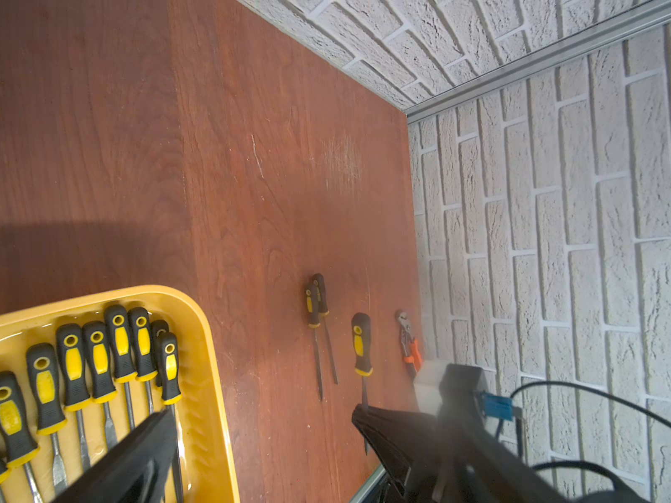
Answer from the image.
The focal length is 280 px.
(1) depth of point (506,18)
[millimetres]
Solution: Point (506,18) lies at roughly 521 millimetres from the camera.
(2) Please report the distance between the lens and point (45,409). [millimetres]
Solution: From the viewpoint of this photo, point (45,409) is 180 millimetres away.
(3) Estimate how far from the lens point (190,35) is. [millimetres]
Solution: Looking through the camera, point (190,35) is about 307 millimetres away.
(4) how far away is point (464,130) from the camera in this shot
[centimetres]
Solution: The estimated depth of point (464,130) from the camera is 72.9 centimetres.
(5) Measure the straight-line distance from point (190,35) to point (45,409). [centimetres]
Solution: The distance separating point (190,35) and point (45,409) is roughly 36.1 centimetres.
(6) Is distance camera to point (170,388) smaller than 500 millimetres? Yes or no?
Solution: Yes
